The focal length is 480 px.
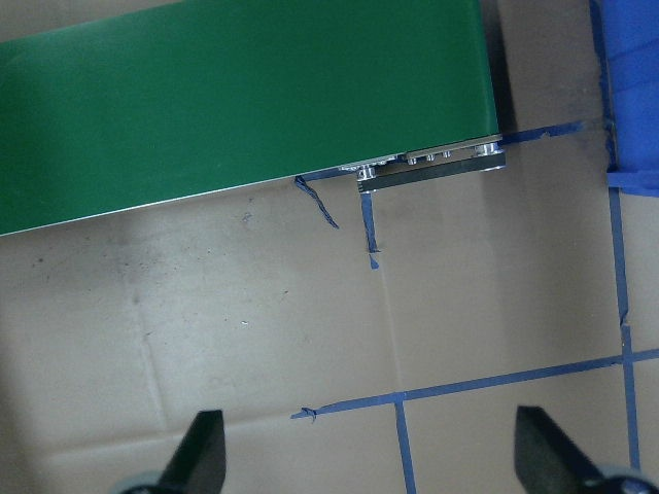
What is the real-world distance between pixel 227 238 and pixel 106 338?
163mm

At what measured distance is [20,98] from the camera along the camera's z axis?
386 mm

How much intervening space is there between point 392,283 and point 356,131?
6.49 inches

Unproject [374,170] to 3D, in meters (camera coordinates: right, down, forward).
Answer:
(0.037, -0.067, 0.419)

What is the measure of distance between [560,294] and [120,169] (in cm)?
42.7

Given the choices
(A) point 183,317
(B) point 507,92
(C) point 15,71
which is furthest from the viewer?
(A) point 183,317

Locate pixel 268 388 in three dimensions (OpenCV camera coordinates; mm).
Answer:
(-66, 147, 496)

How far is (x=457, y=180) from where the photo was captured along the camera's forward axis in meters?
0.464

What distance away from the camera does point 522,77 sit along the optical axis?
1.473ft

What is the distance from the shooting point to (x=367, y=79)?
0.382m

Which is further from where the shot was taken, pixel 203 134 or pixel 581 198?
pixel 581 198

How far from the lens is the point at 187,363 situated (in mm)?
493

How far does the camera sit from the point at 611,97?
44.8cm

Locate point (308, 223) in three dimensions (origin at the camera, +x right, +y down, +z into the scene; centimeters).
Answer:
(-2.3, -2.3, 47.1)

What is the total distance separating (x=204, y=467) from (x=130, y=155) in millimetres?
326

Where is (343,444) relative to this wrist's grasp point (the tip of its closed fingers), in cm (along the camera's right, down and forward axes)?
(0.1, 15.0, 34.5)

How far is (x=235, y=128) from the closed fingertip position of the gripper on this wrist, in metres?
0.289

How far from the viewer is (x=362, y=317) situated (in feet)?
1.591

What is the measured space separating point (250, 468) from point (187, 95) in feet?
1.248

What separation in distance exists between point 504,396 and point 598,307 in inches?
5.19

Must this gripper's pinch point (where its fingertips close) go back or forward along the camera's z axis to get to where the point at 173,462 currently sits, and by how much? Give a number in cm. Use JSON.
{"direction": "back", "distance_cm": 4.5}

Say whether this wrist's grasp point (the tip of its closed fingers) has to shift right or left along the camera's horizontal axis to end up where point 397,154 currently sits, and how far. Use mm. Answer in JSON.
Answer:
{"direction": "right", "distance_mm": 42}

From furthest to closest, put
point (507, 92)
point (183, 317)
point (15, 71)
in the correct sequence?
1. point (183, 317)
2. point (507, 92)
3. point (15, 71)

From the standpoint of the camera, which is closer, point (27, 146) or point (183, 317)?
point (27, 146)

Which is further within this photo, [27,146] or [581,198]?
[581,198]

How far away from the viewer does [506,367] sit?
1.614 ft

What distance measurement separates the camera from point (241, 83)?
383 mm
